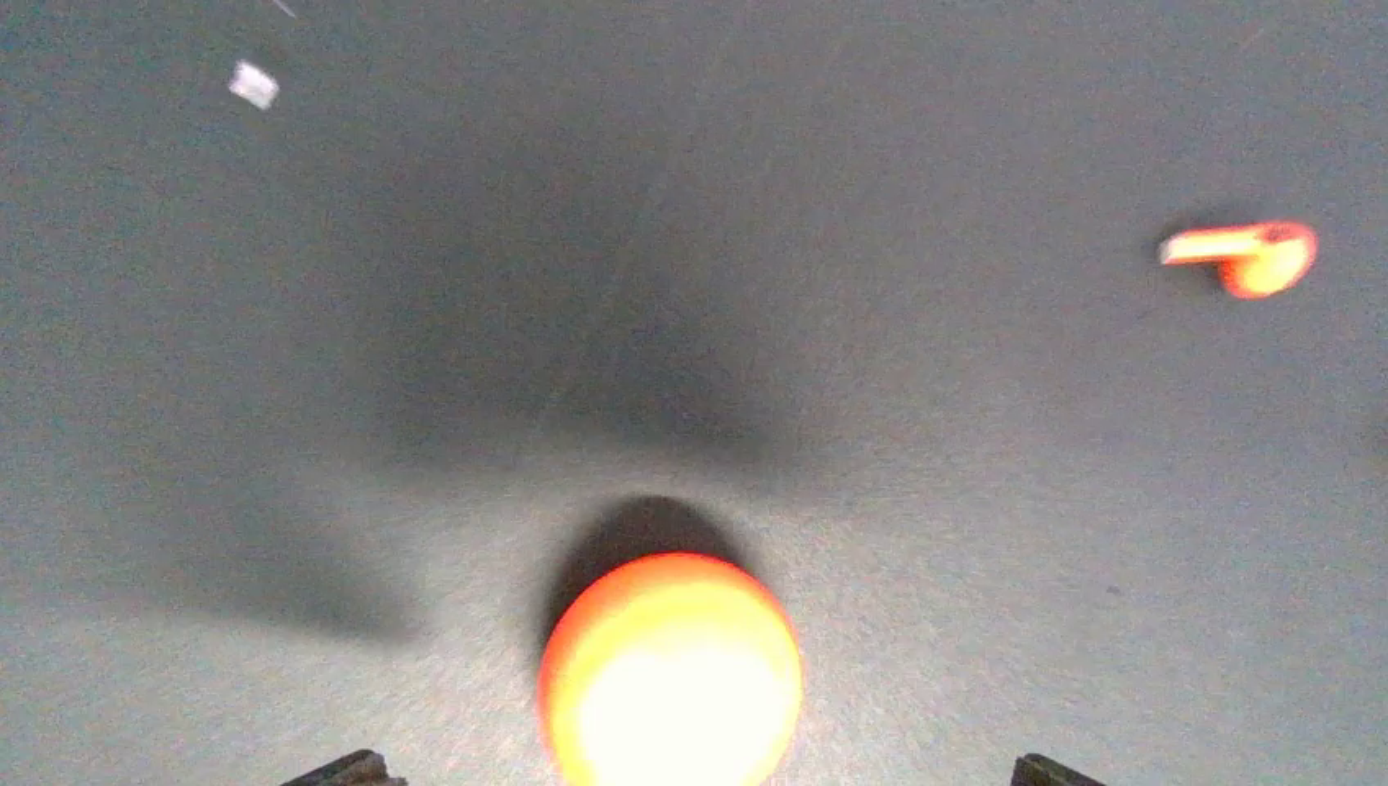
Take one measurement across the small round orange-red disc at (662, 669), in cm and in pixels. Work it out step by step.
Physical size ≈ 4.7 cm
Edges: (540, 669), (801, 669)
Size in pixels = 801 - 540 = 261 px
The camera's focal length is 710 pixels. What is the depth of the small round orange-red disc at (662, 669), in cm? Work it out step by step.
Depth = focal length · physical size / size in pixels = 710 · 4.7 / 261 = 12.8 cm
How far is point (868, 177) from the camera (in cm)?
14.6
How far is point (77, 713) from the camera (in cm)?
11.9
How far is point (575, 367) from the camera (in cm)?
13.5
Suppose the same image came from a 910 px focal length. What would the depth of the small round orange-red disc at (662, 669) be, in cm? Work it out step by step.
Depth = focal length · physical size / size in pixels = 910 · 4.7 / 261 = 16.4 cm
